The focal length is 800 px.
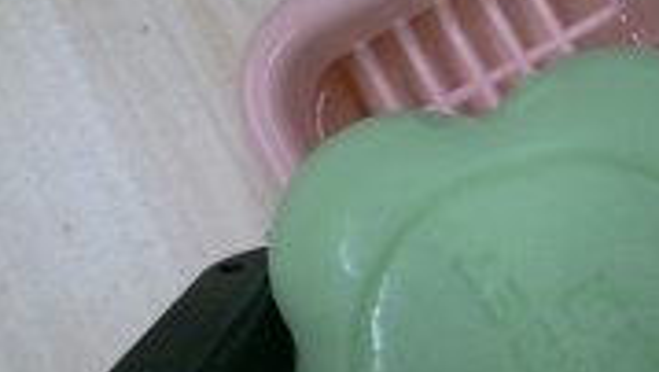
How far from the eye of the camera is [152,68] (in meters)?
0.184

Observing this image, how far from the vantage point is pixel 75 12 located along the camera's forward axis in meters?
0.189

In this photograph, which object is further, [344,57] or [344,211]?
[344,57]

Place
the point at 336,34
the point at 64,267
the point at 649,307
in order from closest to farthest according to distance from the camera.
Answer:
the point at 649,307 < the point at 336,34 < the point at 64,267

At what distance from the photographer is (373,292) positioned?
7.2 centimetres

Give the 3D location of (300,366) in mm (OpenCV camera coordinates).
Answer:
(-3, 17, 76)

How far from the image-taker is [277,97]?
145 mm

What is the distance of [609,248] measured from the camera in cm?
6.7

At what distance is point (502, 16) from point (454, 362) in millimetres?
99

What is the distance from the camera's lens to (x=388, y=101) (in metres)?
0.161

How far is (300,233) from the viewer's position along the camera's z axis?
77 millimetres

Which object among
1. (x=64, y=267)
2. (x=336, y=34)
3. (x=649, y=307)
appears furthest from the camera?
(x=64, y=267)

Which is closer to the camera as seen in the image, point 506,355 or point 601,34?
point 506,355

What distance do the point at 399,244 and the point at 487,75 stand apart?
9.1 centimetres

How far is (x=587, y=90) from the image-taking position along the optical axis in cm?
7.3

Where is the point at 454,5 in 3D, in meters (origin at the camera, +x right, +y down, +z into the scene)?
(0.024, -0.034, 0.151)

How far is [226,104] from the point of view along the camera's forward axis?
180 millimetres

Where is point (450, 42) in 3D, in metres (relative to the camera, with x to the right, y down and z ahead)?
(0.024, -0.028, 0.155)

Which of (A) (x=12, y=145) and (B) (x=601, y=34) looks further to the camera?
(A) (x=12, y=145)

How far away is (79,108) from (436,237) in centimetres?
13.2

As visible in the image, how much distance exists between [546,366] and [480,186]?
0.017m

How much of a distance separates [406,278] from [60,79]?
13.6 centimetres
